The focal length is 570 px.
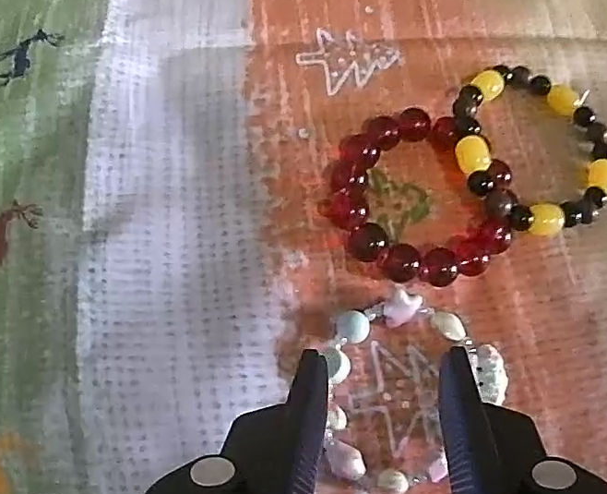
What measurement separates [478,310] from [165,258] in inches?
4.30

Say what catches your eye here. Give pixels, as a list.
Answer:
- red bead bracelet [415, 198]
- black-and-yellow bead bracelet [535, 148]
- pale pastel bead bracelet [406, 332]

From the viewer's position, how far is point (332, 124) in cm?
21.6

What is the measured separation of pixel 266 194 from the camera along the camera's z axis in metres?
0.202

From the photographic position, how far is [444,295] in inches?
7.54

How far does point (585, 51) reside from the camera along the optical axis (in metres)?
0.234

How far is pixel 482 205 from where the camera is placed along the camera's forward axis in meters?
0.205

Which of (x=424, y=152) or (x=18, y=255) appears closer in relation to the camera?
(x=18, y=255)

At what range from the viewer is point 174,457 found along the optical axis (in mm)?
164

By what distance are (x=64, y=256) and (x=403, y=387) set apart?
4.89 inches

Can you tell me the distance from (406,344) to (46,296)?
0.406ft

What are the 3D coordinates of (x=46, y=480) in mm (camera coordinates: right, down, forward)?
(-85, 74, 158)

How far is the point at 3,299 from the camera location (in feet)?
0.592

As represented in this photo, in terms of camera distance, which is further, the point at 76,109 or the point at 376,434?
the point at 76,109

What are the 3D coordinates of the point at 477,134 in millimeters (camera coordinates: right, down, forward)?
(65, -42, 203)

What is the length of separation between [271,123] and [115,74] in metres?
0.070

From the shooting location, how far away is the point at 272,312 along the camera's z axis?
0.606 feet
